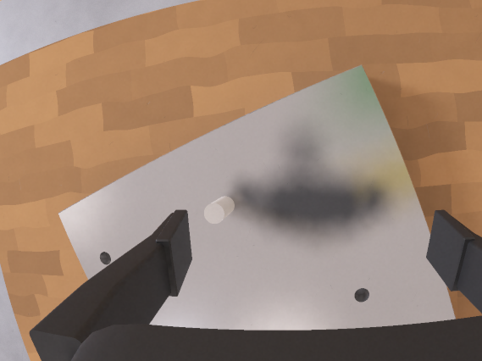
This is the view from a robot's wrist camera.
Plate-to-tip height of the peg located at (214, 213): 0.03 meters
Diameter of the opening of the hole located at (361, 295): 0.01 meters
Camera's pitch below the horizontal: 79°
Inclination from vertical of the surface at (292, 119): 90°
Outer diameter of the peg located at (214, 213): 0.01 meters
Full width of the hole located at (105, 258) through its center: 0.01 meters
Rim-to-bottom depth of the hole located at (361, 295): 0.01 meters
